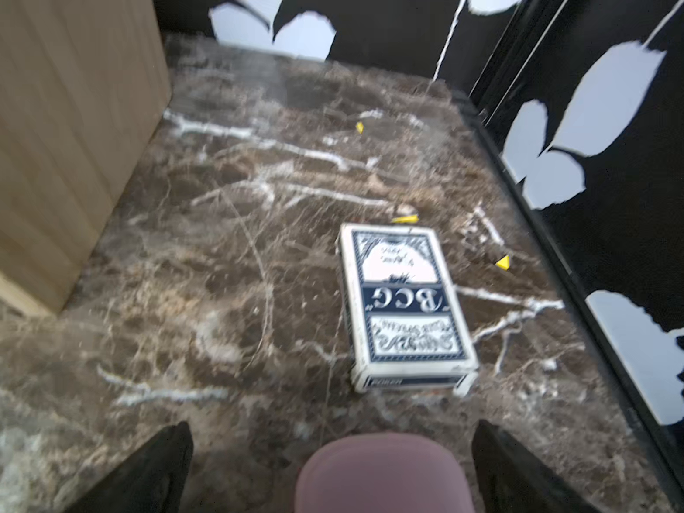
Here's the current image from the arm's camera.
> For the next grasp on the playing-card box at (402, 308), shift left or shift right?
Right.
> Should you shift left or right to be lined up with the pink case at (385, 481)?
Right.
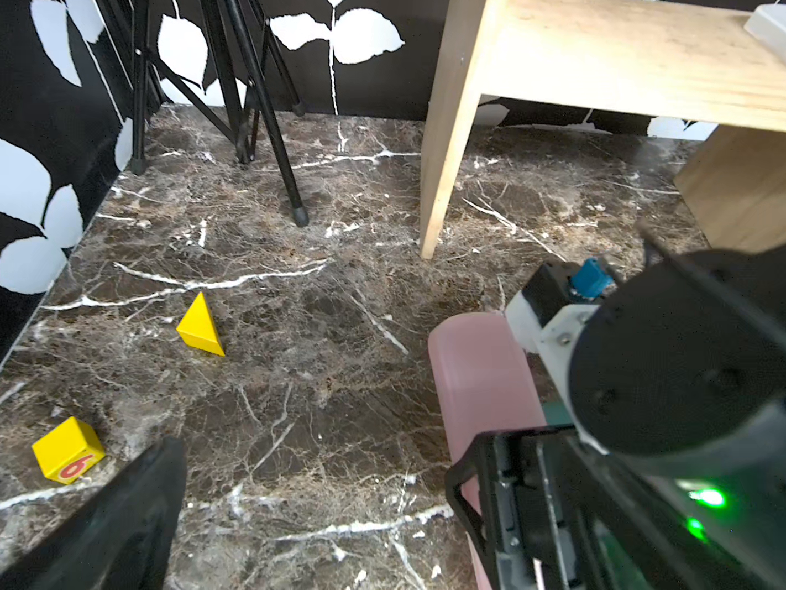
> For the next grasp on the yellow wedge at (198, 324), shift left or shift right?
Left.
> Should you shift left or right to be lined up with the yellow cube at (67, 450)?
Left.
